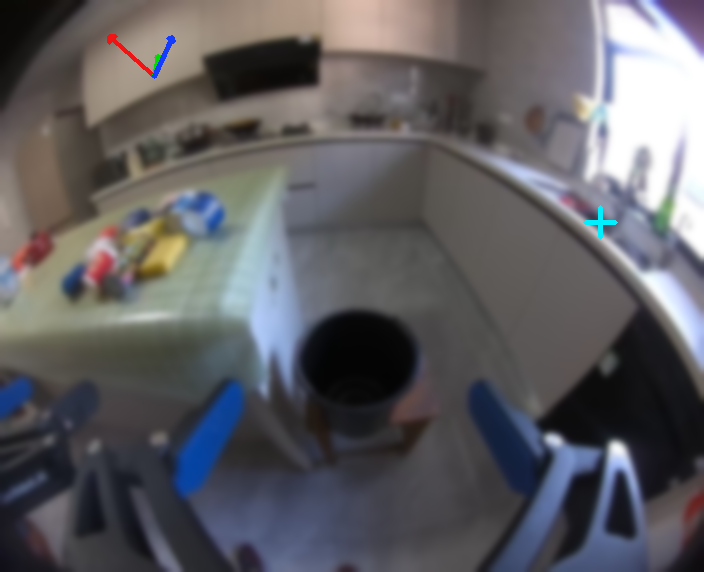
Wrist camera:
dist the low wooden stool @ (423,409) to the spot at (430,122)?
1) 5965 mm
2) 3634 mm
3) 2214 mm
3
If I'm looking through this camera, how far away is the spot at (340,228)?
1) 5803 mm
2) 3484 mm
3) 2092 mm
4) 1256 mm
3
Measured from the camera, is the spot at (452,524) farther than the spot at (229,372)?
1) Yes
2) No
1
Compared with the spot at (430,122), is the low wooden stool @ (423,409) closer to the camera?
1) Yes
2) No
1
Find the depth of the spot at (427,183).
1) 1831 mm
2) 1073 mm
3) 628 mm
1
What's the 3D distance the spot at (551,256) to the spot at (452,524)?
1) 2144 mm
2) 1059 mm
2
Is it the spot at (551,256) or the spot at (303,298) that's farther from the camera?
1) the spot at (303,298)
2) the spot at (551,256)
1
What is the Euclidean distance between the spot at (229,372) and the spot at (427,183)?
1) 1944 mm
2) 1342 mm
1
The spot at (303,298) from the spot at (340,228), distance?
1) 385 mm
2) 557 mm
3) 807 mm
3
